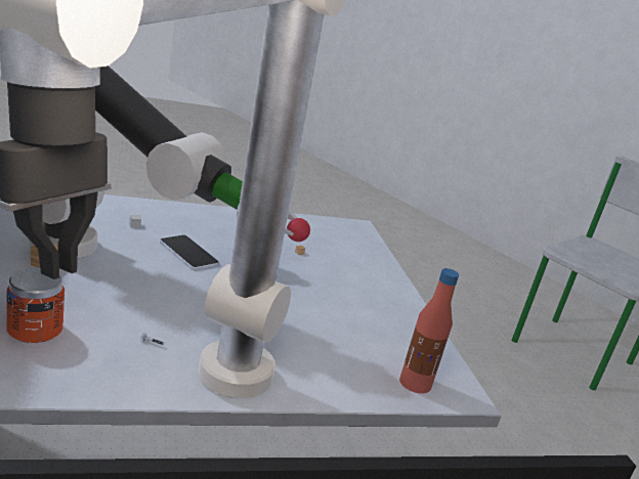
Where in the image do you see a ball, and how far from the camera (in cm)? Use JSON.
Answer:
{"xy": [299, 229], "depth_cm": 115.0}

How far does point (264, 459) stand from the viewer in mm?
752

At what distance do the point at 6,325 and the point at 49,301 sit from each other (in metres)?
0.099

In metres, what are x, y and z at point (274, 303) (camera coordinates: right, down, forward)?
(-0.069, 0.099, 1.019)

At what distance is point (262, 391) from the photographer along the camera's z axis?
1086 mm

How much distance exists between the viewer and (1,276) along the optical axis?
49.33 inches

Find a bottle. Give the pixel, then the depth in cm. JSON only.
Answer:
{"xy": [430, 337], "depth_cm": 113.3}

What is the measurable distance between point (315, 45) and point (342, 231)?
3.085 feet

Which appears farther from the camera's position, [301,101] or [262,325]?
[262,325]

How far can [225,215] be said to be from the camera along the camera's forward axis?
1.723 metres

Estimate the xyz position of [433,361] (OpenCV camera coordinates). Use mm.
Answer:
(199, 214, 1154)

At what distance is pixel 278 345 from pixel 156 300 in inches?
10.21

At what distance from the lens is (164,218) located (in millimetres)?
1631

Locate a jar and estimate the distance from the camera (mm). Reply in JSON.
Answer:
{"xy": [34, 306], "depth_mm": 1058}

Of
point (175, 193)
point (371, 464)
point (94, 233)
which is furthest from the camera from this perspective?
point (94, 233)

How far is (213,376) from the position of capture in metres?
1.058

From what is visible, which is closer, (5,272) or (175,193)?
(175,193)

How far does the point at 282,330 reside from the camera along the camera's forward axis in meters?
1.279

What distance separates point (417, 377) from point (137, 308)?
534 millimetres

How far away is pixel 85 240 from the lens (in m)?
1.377

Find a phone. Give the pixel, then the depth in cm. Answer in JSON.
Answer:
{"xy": [189, 252], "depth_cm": 147.8}
